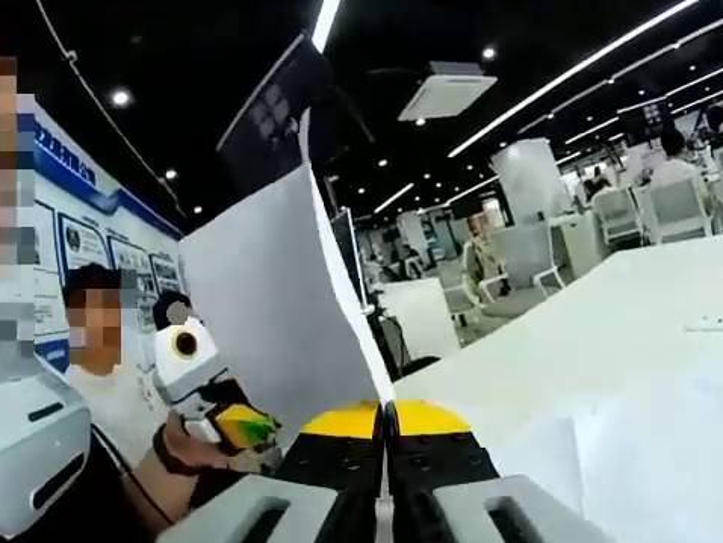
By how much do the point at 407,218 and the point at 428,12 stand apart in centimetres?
331.3

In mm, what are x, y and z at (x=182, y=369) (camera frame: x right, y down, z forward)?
(-160, 88, 241)

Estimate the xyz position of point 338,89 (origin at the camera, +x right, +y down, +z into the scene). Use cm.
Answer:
(-6.1, -42.4, 65.9)

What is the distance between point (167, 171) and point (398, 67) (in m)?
2.804

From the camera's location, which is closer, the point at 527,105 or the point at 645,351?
the point at 645,351

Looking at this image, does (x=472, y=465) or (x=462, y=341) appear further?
(x=462, y=341)

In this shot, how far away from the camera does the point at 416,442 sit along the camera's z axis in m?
0.091

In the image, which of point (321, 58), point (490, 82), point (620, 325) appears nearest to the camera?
point (620, 325)

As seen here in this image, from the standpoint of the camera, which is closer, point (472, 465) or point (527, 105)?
point (472, 465)

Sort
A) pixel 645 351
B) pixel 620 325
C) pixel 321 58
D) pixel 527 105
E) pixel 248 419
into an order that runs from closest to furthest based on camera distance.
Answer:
pixel 248 419, pixel 645 351, pixel 620 325, pixel 321 58, pixel 527 105

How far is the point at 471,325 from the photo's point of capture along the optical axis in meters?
2.385

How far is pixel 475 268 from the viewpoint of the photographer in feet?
8.338

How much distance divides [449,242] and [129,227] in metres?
4.492

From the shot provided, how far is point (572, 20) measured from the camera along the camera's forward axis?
2034mm

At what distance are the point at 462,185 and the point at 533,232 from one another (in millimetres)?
3008

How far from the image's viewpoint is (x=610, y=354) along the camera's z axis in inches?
14.14

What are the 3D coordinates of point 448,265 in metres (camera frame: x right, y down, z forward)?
(1.392, -0.093, 4.975)

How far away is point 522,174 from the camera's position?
5.299 m

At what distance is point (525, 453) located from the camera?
26.7 cm

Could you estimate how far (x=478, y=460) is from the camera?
78mm

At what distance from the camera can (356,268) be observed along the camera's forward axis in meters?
0.777

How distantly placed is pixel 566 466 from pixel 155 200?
4542mm

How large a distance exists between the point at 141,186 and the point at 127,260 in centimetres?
132.9
